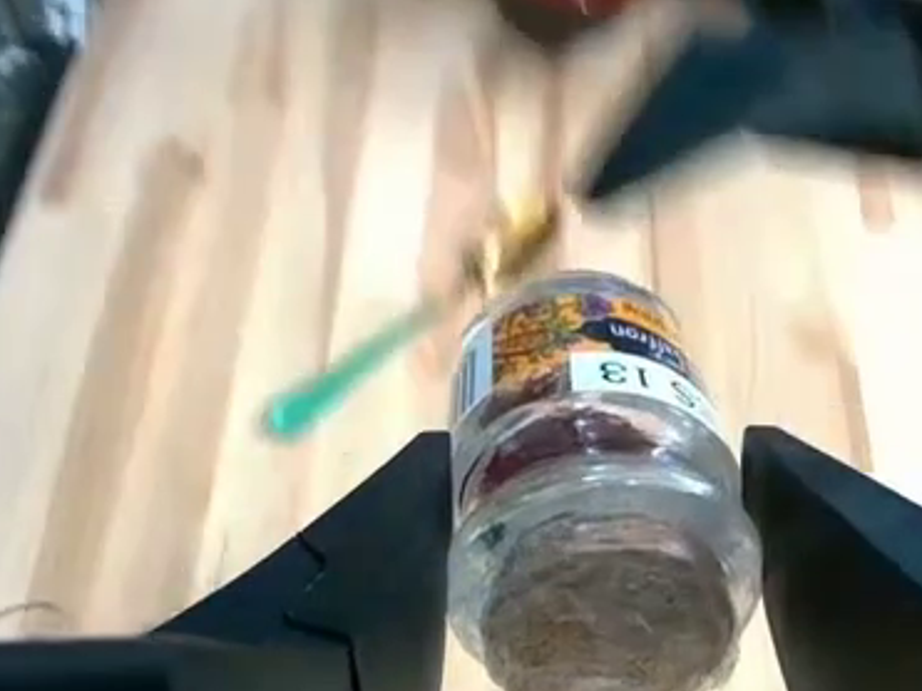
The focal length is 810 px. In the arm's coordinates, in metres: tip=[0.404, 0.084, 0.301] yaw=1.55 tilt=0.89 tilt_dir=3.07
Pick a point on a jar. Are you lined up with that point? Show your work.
Jar: at (590, 493)
Spot straight below the gripper: (616, 476)
Error right in the picture ≈ -0.005 m
Error up in the picture ≈ -0.008 m
Picture right, in the arm's axes = (cos(yaw), sin(yaw)) = (cos(1.55), sin(1.55)) = (0.021, 1.000)
Picture up, in the arm's axes = (-sin(yaw), cos(yaw)) = (-1.000, 0.021)
Move = error right * picture right + error up * picture up = -0.005 * (0.021, 1.000) + (-0.008) * (-1.000, 0.021) = (0.008, -0.005) m
Goal = tip + move = (0.404, 0.084) + (0.008, -0.005) = (0.412, 0.079) m
Distance to move = sqrt(0.008^2 + (-0.005)^2) = 0.009 m
Lined up (within 0.02 m)? 0.009 < 0.02, so yes
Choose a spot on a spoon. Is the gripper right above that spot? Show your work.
Spoon: at (398, 336)
Spot straight below the gripper: (616, 476)
Error right in the picture ≈ -0.071 m
Error up in the picture ≈ 0.190 m
Picture right, in the arm's axes = (cos(yaw), sin(yaw)) = (cos(1.55), sin(1.55)) = (0.021, 1.000)
Picture up, in the arm's axes = (-sin(yaw), cos(yaw)) = (-1.000, 0.021)
Move = error right * picture right + error up * picture up = -0.071 * (0.021, 1.000) + 0.190 * (-1.000, 0.021) = (-0.191, -0.067) m
Goal = tip + move = (0.404, 0.084) + (-0.191, -0.067) = (0.213, 0.017) m
Distance to move = sqrt((-0.191)^2 + (-0.067)^2) = 0.202 m
Lined up (within 0.02 m)? 0.202 >= 0.02, so no
